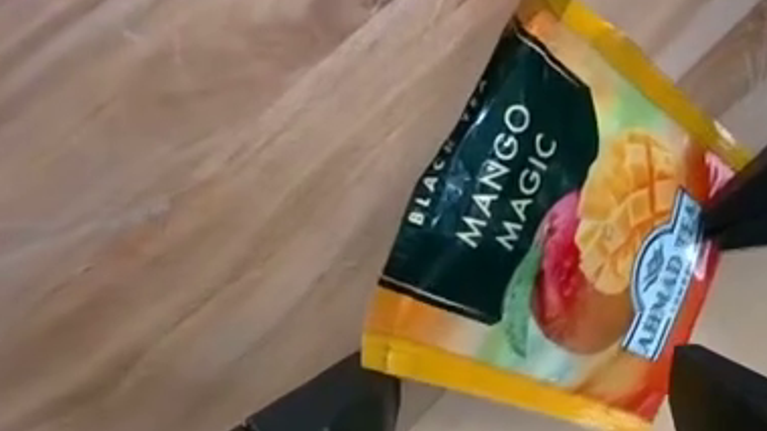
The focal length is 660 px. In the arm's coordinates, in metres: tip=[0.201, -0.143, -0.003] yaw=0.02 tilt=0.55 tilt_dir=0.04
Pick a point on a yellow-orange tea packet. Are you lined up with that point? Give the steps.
Yellow-orange tea packet: pixel (539, 215)
Going straight down, the gripper lands at: (535, 369)
Offset right in the image ≈ 0.002 m
Offset up in the image ≈ 0.027 m
Image right, in the arm's axes = (cos(yaw), sin(yaw)) = (cos(0.02), sin(0.02)) = (1.000, 0.020)
Image up, in the arm's axes = (-sin(yaw), cos(yaw)) = (-0.020, 1.000)
Move = offset right × image right + offset up × image up = 0.002 × (1.000, 0.020) + 0.027 × (-0.020, 1.000) = (0.001, 0.027) m
New position = tip + move = (0.201, -0.143) + (0.001, 0.027) = (0.202, -0.116) m
Distance to move = √(0.001² + 0.027²) = 0.027 m
Lined up (within 0.02 m)? 0.027 ≥ 0.02, so no
